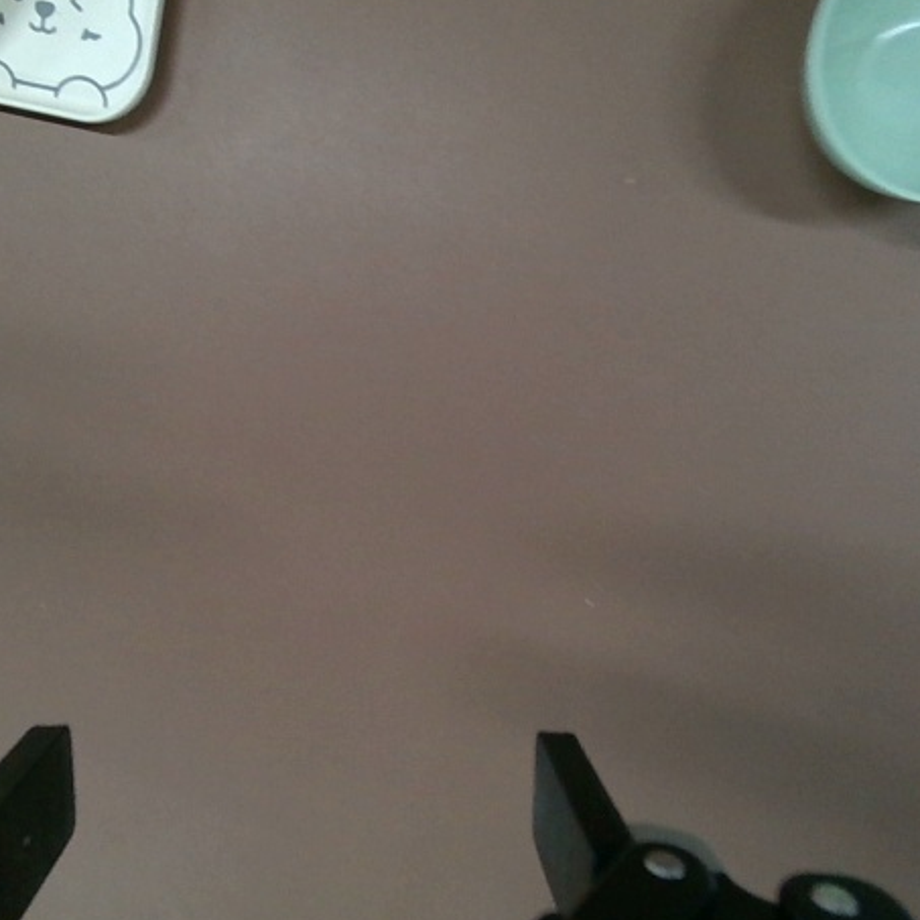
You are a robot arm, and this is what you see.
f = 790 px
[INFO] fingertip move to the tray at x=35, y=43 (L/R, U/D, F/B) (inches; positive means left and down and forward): (6.5, -10.1, 11.5)
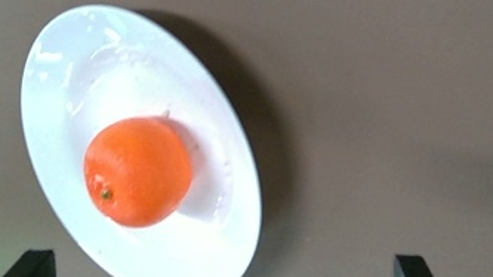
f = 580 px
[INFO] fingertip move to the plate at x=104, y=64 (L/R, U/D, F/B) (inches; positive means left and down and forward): (4.2, -1.0, 10.3)
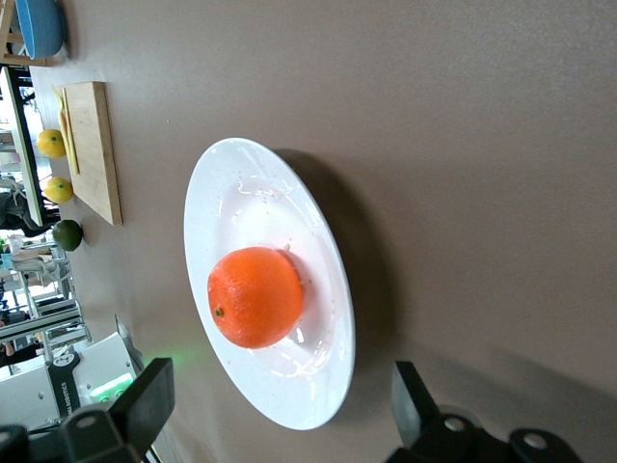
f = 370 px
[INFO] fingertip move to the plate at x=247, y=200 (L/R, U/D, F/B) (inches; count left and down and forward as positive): (1.6, -2.7, 6.1)
